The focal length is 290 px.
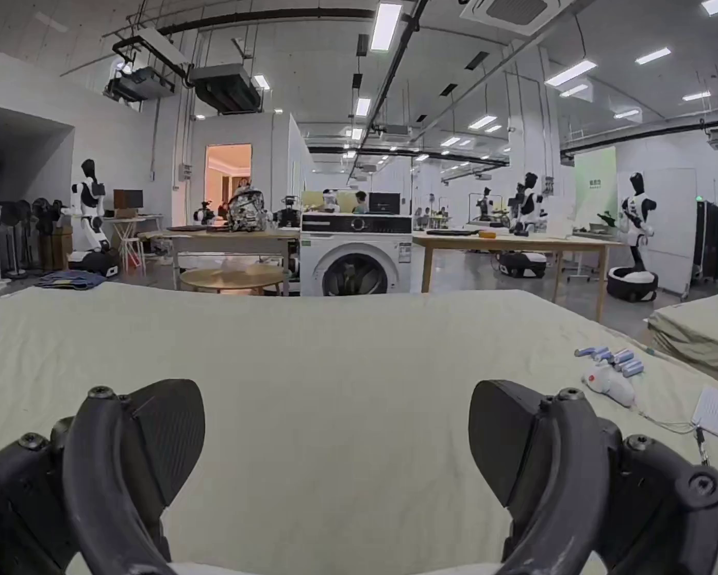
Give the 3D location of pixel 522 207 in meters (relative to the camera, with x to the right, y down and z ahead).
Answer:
(2.456, -1.102, 3.828)

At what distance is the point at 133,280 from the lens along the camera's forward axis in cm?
300.0

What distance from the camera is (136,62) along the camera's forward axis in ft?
10.385

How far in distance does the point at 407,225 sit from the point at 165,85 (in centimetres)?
590.2

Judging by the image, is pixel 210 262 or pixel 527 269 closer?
pixel 210 262

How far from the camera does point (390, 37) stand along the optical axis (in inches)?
121.00

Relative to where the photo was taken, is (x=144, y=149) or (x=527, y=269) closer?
(x=527, y=269)

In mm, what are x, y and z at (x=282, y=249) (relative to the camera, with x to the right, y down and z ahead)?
(-445, -217, 1649)

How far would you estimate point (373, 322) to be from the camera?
2.617 ft

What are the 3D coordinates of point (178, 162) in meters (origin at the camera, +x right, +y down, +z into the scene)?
(-3.806, -2.547, 5.000)

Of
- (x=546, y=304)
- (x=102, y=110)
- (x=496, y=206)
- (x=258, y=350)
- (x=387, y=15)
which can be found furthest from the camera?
(x=496, y=206)

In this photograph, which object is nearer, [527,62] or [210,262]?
[210,262]

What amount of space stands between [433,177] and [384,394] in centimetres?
799.9

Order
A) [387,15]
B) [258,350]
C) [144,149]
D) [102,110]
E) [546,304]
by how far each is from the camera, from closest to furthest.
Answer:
[258,350] → [546,304] → [387,15] → [102,110] → [144,149]

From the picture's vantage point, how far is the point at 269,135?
5.601 m

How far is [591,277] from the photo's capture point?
380.9 centimetres

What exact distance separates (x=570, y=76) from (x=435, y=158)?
447.3cm

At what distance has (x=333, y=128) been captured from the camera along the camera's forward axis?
7.449m

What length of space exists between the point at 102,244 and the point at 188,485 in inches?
155.26

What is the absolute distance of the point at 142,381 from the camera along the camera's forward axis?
41.3 cm

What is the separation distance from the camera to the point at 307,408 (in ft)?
1.420

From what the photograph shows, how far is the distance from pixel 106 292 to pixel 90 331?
1.278ft

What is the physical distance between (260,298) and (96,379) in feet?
2.052
